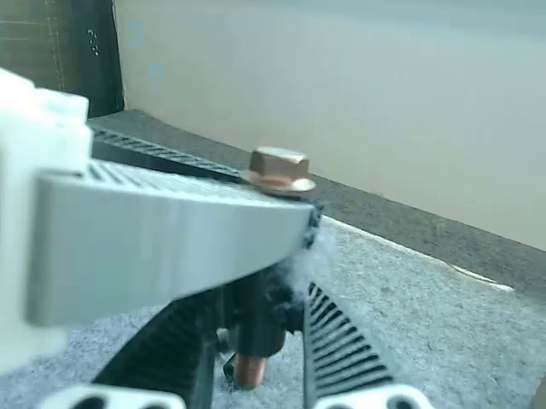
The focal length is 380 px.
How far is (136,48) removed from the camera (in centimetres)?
67.7

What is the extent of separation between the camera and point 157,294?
2.22 inches

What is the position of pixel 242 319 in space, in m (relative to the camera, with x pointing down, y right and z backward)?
(0.034, -0.012, -0.115)

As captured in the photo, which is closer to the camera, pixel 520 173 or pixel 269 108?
pixel 520 173

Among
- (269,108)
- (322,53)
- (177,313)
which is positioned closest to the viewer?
(177,313)

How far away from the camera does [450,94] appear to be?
421 mm

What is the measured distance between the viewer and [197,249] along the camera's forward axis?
0.061 m

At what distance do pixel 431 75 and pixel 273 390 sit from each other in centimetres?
36.0

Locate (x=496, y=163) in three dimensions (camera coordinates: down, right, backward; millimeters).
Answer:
(-46, 233, -420)

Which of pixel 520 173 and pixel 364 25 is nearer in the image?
pixel 520 173

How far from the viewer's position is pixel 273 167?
102mm

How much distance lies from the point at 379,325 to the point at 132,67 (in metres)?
0.630

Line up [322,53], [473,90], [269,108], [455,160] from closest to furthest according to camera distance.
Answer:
[473,90]
[455,160]
[322,53]
[269,108]

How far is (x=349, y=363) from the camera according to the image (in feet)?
0.278

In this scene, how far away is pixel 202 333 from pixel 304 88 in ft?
1.533

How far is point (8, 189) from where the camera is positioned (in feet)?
0.146

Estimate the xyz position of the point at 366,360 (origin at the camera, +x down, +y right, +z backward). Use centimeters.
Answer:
(3.4, 1.8, -8.5)

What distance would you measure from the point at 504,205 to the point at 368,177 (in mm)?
160

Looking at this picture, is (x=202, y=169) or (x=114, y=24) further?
(x=114, y=24)

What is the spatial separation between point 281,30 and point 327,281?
0.343 meters

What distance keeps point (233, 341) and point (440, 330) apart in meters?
0.238

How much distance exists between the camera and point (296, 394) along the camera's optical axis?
0.244m

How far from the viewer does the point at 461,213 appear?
0.459 metres
